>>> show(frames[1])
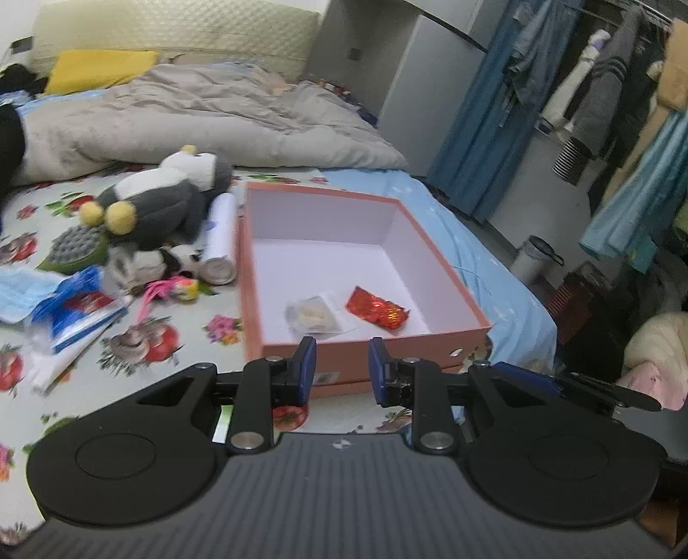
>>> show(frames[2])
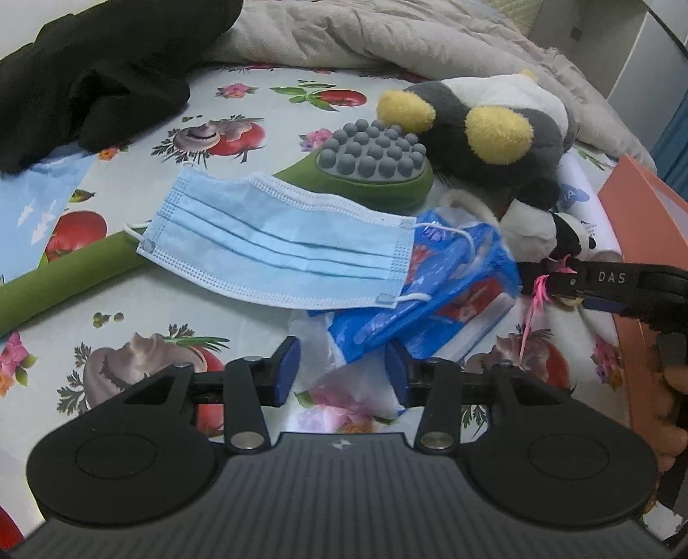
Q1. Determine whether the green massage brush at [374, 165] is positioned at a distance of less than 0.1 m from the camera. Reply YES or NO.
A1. NO.

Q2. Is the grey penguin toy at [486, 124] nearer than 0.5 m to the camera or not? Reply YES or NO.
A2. YES.

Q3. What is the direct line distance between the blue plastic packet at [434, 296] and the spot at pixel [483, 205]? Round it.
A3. Around 0.14 m.

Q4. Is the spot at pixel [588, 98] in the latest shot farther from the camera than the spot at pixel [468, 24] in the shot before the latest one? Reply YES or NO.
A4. NO.

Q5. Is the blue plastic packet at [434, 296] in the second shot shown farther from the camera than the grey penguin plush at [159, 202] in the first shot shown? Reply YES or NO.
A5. NO.

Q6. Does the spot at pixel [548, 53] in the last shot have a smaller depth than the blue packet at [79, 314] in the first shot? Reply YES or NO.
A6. NO.

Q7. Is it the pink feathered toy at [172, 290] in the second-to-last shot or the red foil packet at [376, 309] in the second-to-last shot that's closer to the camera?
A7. The pink feathered toy.

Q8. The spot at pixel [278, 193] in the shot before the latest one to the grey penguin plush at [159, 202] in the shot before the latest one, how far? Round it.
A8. Around 0.21 m.

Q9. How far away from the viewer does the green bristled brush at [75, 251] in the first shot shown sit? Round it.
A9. Around 0.37 m.

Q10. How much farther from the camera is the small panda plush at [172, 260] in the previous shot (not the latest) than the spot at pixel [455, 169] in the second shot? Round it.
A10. 0.12 m.

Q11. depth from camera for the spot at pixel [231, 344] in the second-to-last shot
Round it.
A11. Around 0.41 m.

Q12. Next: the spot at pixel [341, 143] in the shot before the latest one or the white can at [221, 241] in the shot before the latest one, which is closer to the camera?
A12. The white can at [221, 241] in the shot before the latest one.

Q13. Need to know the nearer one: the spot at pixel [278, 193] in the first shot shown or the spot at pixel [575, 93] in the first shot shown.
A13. The spot at pixel [278, 193] in the first shot shown.

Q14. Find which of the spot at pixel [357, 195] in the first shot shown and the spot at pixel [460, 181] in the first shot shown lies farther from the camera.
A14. The spot at pixel [460, 181] in the first shot shown.

